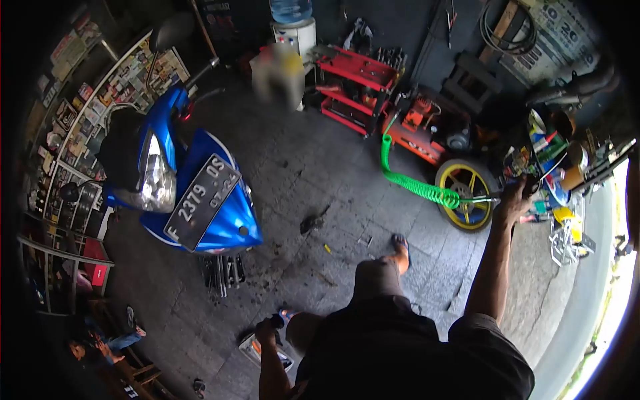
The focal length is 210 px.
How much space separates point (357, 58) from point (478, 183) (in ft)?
3.681

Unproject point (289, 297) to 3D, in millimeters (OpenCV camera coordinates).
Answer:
(-259, 634, 1194)

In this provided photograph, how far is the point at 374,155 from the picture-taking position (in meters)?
1.477

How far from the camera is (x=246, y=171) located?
55.41 inches

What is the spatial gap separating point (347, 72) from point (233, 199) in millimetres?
1061

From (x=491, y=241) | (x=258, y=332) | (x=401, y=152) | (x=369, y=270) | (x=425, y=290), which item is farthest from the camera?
(x=401, y=152)

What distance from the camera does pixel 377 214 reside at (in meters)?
1.349

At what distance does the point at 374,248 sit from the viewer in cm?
129.4

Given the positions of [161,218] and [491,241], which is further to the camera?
[161,218]

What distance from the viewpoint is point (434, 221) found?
1.351m

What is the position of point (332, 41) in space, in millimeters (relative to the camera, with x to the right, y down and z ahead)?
(20, -1145, 1175)

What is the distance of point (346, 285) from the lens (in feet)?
4.009

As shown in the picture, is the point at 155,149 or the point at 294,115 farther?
the point at 294,115

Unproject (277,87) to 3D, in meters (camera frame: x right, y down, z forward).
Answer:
(-0.413, -0.880, 1.415)

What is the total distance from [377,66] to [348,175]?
79.4 cm

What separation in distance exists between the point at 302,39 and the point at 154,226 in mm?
1350

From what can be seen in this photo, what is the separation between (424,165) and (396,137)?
29.0cm

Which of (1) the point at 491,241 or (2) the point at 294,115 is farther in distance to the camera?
(2) the point at 294,115

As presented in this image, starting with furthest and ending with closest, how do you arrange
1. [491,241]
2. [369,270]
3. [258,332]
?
1. [369,270]
2. [258,332]
3. [491,241]

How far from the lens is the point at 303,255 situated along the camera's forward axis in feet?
4.170

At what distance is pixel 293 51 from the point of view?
1.130m

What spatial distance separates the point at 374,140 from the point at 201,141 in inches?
48.28

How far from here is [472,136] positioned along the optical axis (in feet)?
3.551
